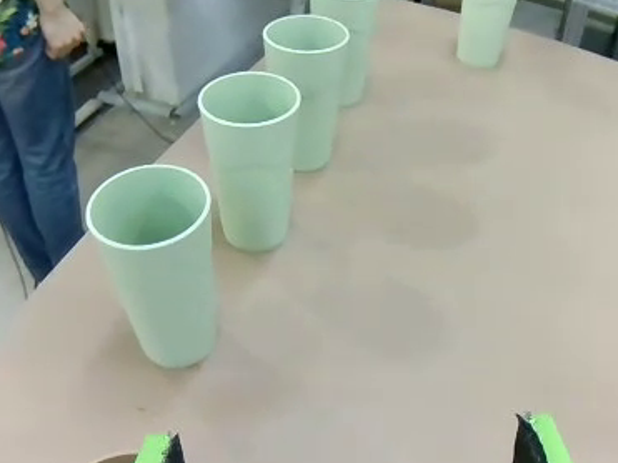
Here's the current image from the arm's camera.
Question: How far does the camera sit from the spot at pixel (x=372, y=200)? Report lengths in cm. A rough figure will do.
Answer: 66cm.

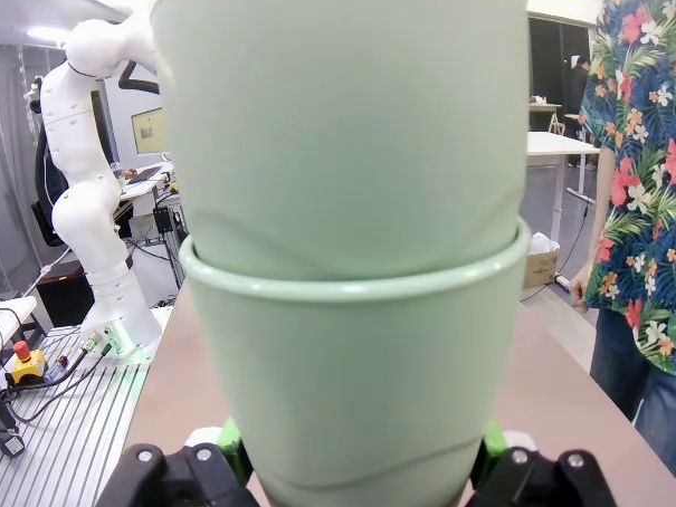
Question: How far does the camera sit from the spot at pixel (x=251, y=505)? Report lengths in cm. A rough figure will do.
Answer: 7cm.

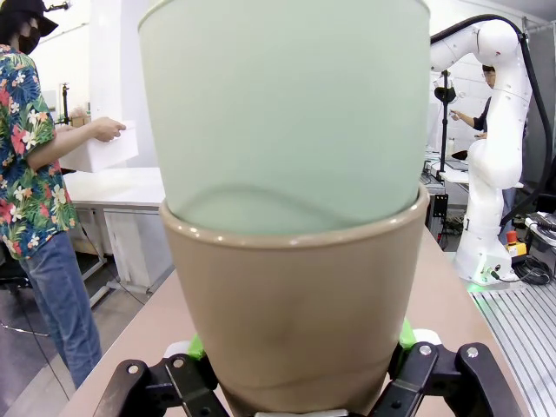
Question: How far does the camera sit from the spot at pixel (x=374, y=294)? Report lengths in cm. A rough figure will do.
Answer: 8cm.

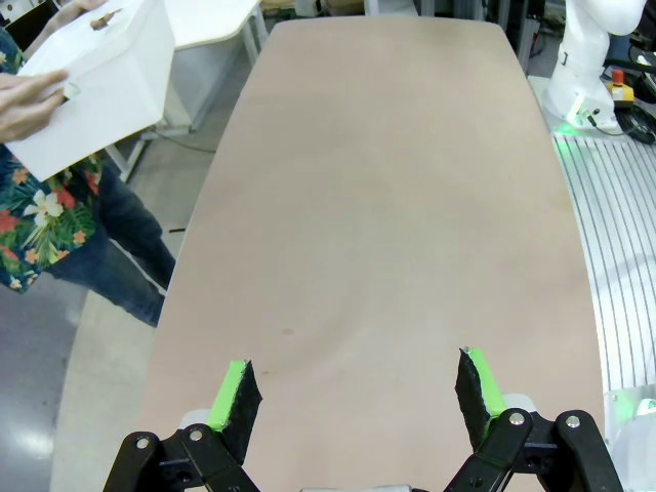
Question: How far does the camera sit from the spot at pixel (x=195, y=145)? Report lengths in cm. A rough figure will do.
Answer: 208cm.

